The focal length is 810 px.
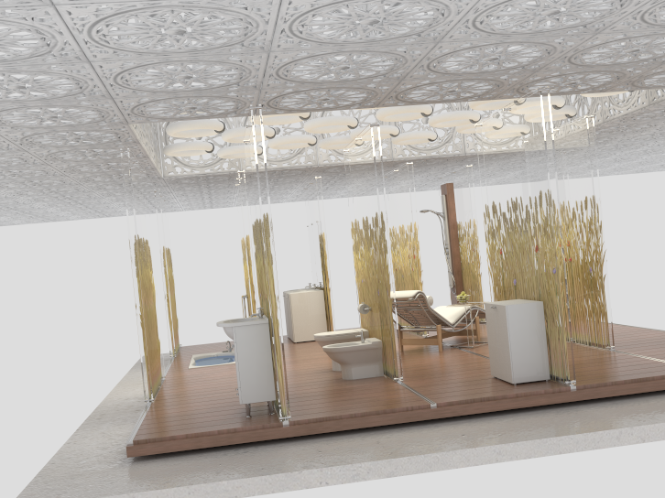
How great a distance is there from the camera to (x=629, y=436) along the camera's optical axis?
601 cm

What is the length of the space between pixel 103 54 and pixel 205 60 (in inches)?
29.2

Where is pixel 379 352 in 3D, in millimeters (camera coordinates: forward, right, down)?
(8587, 500, 1103)

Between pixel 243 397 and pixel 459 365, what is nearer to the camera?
pixel 243 397

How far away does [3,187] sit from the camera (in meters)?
12.0

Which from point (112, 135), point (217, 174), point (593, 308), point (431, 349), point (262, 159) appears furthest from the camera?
point (217, 174)

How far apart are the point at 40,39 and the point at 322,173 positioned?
9.43 meters

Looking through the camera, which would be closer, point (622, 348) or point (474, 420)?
point (474, 420)

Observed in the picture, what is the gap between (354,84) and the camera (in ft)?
23.4

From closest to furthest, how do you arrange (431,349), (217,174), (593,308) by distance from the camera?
(593,308) → (431,349) → (217,174)

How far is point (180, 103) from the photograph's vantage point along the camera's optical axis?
23.9 feet

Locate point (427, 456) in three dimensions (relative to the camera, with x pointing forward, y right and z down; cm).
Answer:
(579, 68, 149)

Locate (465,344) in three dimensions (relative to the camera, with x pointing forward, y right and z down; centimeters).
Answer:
(1066, 176, 126)

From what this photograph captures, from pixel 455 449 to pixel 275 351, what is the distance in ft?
5.53

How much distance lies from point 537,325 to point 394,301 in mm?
1478

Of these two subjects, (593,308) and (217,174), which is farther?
(217,174)

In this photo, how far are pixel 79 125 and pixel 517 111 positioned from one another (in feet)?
13.7

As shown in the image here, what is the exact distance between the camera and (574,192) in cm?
937

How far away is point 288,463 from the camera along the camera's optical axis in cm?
591

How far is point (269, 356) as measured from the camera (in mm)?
6984

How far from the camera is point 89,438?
7557 mm

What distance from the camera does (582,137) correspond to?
906 centimetres

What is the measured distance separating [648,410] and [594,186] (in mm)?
3247
